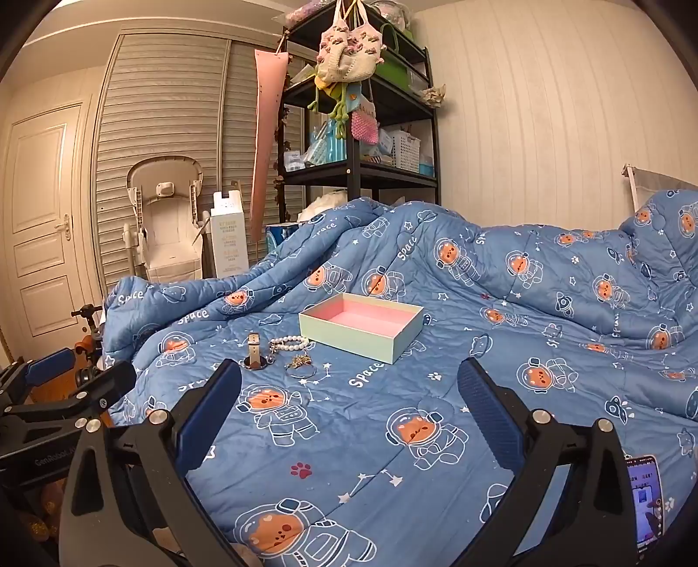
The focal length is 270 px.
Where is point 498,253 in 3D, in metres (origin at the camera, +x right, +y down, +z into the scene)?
(0.382, -0.071, 0.605)

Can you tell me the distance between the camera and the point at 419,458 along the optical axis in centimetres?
23.1

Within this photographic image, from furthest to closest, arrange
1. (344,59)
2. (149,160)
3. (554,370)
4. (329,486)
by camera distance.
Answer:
(149,160), (344,59), (554,370), (329,486)

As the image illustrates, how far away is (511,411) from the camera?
67mm

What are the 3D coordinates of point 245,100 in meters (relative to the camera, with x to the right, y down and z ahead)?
(-0.760, -1.334, 1.542)

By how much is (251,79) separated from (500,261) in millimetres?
2070

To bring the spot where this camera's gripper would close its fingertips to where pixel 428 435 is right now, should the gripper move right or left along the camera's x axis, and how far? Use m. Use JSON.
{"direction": "right", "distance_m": 0.092}

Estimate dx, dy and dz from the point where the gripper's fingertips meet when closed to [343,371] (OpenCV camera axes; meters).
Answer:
(-0.010, 0.106, 0.275)

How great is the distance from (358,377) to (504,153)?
1.432m

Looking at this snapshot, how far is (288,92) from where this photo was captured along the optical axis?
106.3 cm

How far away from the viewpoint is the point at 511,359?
1.246 ft

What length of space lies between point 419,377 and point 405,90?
138.5 cm

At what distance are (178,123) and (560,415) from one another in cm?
205.9

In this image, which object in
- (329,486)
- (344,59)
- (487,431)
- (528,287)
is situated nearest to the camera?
(487,431)

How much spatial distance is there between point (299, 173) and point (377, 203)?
1.299 ft

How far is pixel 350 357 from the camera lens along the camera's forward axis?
1.466 feet

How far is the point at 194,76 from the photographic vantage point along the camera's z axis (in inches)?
46.42

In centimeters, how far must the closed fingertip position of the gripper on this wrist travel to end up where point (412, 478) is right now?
18.4

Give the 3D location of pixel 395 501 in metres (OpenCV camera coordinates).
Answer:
(0.042, 0.199, 0.180)

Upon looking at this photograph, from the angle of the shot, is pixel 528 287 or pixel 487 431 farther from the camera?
pixel 528 287

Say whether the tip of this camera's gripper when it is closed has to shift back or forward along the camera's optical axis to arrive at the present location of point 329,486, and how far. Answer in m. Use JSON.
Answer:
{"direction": "forward", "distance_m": 0.068}

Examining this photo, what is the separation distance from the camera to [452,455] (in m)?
0.228

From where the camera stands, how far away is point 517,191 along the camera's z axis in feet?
3.898

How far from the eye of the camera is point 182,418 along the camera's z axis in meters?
0.063

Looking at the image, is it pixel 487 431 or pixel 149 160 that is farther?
pixel 149 160

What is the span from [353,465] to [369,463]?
0.055 feet

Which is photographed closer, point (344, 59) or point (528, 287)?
point (528, 287)
